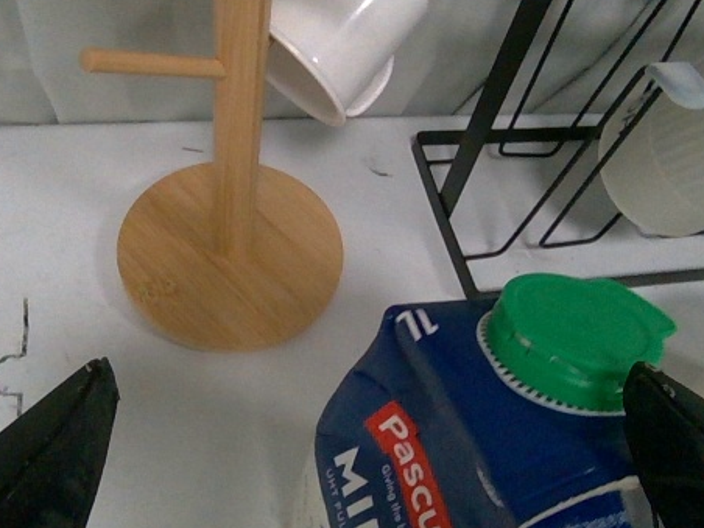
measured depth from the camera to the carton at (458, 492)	13.1 centimetres.
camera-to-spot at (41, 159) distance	36.3 centimetres.
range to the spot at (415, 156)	42.1 centimetres.
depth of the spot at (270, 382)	31.4 centimetres.
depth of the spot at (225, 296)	32.2 centimetres.
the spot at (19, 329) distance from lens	30.3 centimetres.
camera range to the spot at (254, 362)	31.8 centimetres.
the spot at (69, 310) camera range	31.4 centimetres.
